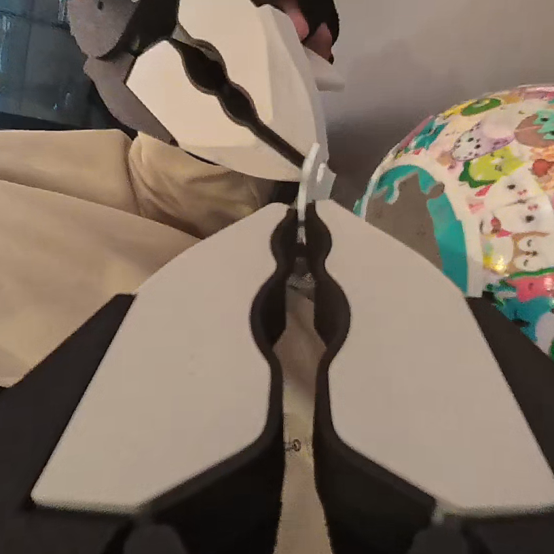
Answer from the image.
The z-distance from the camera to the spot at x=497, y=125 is 151 mm.
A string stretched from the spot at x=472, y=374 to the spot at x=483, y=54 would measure 282 mm.
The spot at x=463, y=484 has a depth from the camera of 66 mm.
